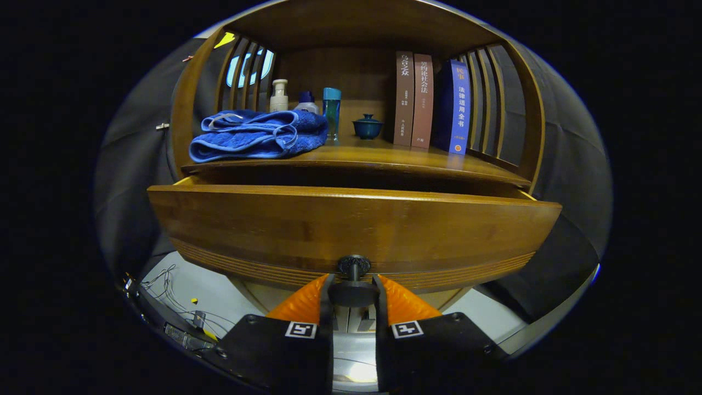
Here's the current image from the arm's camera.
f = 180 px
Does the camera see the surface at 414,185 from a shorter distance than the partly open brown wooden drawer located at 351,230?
No.
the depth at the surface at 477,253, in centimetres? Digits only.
14.2
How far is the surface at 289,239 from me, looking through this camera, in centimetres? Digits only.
13.0
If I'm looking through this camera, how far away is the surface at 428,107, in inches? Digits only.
11.3
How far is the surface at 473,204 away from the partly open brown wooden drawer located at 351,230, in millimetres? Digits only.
96
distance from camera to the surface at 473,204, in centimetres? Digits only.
11.5
